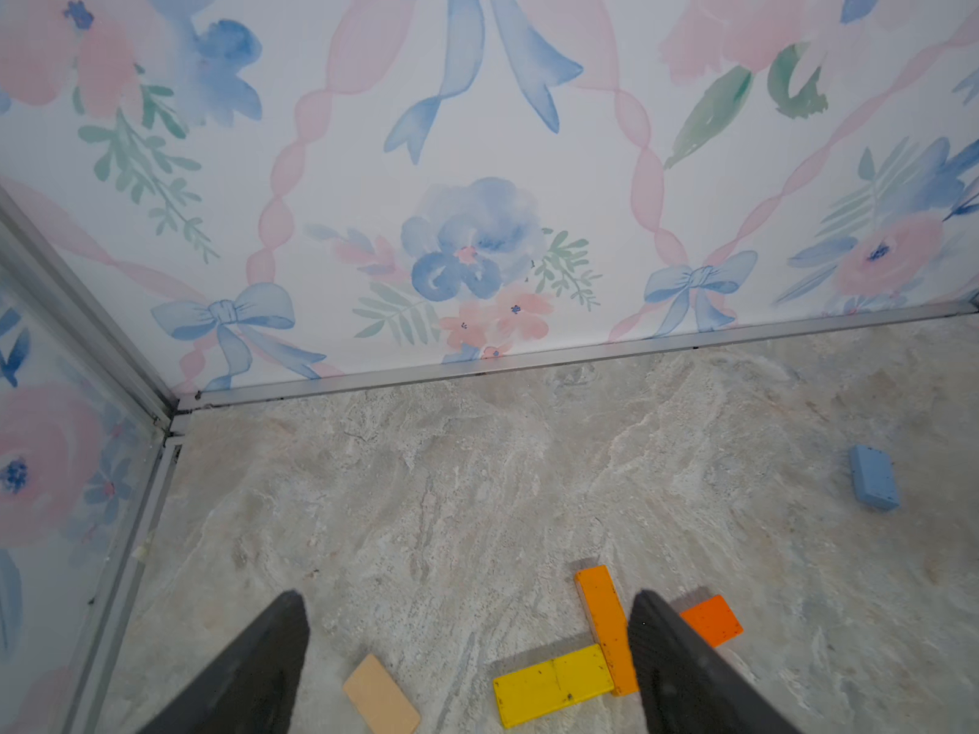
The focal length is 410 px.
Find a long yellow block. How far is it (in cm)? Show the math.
Pixel: (533, 692)
Opposite edges: (497, 705), (606, 666)
Span in the image = √((606 - 497)² + (705 - 666)²) = 116 px
Physical span ≈ 8.9 cm
Depth = focal length × physical span / span in the image = 410 × 8.9 / 116 = 31.5 cm
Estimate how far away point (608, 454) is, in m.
0.448
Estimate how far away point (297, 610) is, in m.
0.089
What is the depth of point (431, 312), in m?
0.490
